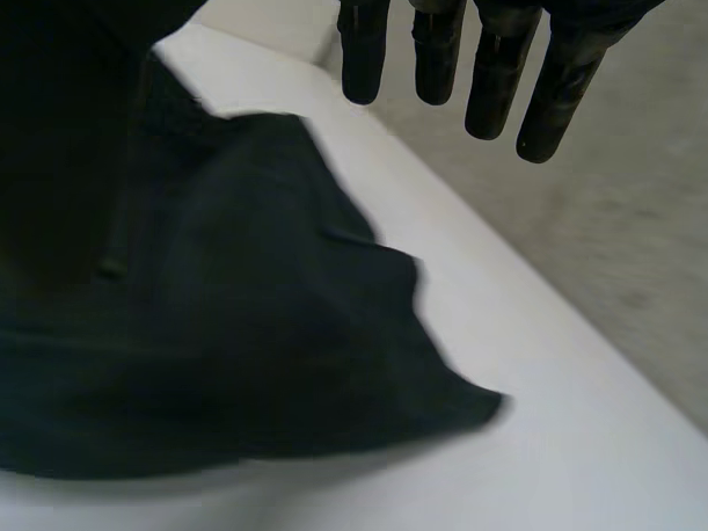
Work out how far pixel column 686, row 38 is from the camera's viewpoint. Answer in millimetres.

595 mm

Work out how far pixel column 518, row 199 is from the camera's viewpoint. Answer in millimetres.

753 mm

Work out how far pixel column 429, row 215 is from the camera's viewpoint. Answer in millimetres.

703 mm

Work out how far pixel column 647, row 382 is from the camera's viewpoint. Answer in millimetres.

649 mm

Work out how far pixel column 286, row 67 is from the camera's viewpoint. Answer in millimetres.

869 mm

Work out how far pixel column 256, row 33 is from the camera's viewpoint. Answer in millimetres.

863 mm

